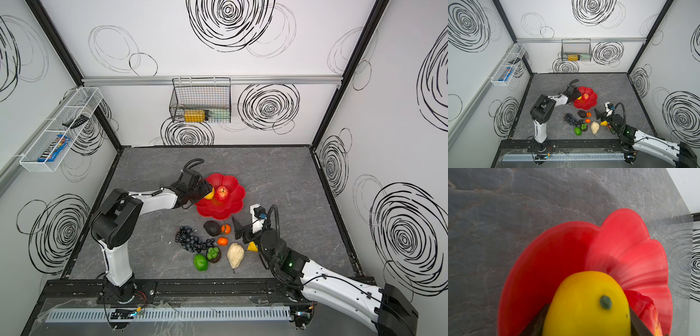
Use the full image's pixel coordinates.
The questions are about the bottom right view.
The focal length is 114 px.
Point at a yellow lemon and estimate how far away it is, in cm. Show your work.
Pixel: (588, 298)
Edges: (549, 307), (628, 307)
Size in the image = 628 - 549 = 79 px
Real size: about 5.2 cm
Distance = focal length * real size / size in the image = 114 * 5.2 / 79 = 7.5 cm
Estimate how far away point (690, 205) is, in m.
0.501
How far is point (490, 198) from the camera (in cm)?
9.0
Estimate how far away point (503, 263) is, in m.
0.095
